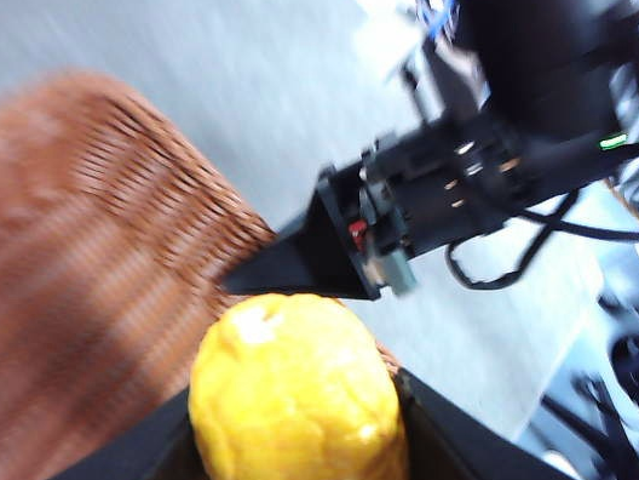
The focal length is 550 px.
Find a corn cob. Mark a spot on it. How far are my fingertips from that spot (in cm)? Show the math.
Where the fingertips would meet: at (307, 387), depth ≈ 13.3 cm
Corn cob: at (299, 434), depth ≈ 12.3 cm
Ahead = object depth − fingertip depth = 12.3 − 13.3 = -1.0 cm
Right of the fingertips ≈ -0.2 cm
Down from the fingertips ≈ 0.9 cm
Total distance = √(ahead² + right² + down²) = √((-1.0)² + (-0.2)² + 0.9²) = 1.4 cm
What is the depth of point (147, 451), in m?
0.118
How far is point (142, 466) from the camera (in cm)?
11.2
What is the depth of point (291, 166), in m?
0.591
